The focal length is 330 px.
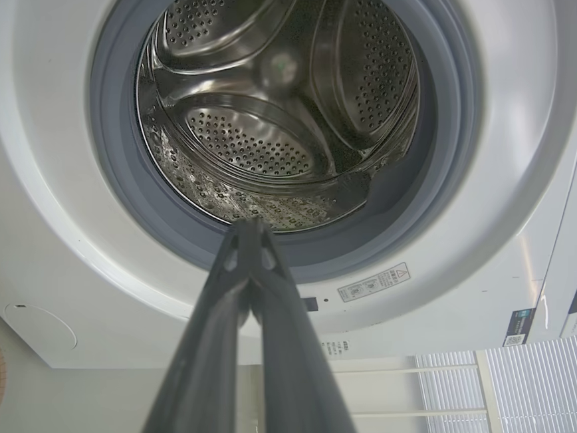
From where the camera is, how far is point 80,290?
39.1cm

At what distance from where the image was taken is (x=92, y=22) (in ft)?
0.80

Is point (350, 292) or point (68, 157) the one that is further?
point (350, 292)

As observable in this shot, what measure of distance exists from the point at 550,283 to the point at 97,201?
0.49 m

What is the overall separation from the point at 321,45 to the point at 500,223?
0.44 m

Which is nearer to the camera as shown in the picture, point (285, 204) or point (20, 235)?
point (20, 235)

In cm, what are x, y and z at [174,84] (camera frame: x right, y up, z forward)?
(-23.3, 26.9, 64.5)

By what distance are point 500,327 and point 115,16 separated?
50.0cm

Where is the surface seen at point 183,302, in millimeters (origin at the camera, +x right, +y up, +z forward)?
(-137, -113, 415)

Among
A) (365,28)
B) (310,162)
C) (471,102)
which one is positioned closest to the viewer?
(471,102)

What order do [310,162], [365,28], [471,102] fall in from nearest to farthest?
[471,102]
[365,28]
[310,162]

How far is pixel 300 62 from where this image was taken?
613 millimetres

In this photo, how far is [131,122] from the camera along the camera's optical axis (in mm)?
342

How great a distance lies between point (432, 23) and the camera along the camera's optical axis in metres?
0.24

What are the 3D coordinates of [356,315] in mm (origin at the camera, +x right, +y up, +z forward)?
(82, -121, 411)

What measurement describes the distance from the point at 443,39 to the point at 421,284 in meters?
0.25

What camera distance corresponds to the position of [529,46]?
0.819ft

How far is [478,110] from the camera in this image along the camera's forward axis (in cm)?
27.9

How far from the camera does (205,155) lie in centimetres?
72.0

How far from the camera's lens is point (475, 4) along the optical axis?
0.781 ft

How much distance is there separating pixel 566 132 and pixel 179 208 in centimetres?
38.3

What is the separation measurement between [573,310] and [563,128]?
0.23m

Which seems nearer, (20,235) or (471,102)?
(471,102)
